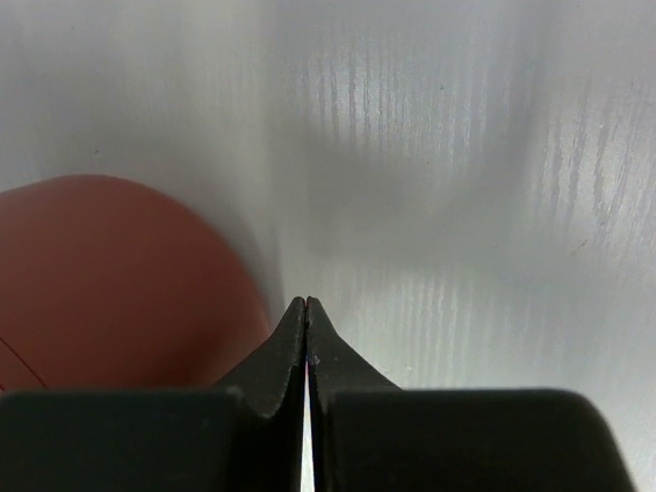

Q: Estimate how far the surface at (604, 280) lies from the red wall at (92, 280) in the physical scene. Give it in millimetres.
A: 149
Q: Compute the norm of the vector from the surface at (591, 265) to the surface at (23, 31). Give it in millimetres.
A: 224
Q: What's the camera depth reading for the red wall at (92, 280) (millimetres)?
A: 126
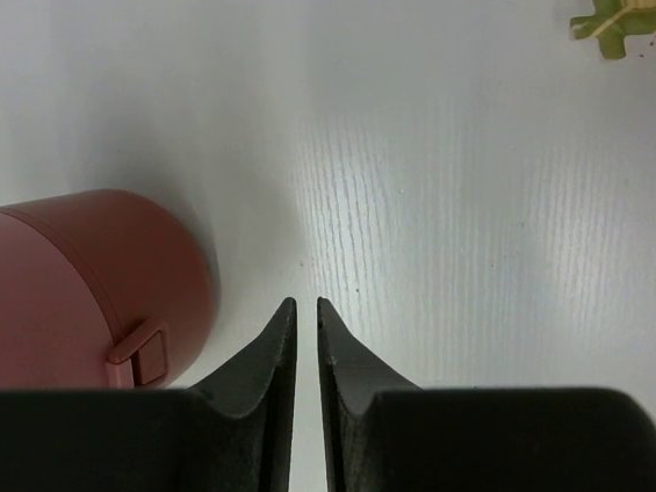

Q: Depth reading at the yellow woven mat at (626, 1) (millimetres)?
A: 174
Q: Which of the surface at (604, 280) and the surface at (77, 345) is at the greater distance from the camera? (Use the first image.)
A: surface at (604, 280)
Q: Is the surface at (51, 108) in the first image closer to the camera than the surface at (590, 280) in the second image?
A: yes
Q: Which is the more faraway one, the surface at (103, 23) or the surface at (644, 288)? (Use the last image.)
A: surface at (103, 23)
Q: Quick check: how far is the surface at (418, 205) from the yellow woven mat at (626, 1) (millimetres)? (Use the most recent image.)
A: 119
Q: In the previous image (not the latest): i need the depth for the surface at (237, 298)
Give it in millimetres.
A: 163
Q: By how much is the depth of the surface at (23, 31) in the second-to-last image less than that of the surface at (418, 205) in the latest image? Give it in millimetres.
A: 68
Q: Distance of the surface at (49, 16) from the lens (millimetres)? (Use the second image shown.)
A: 294
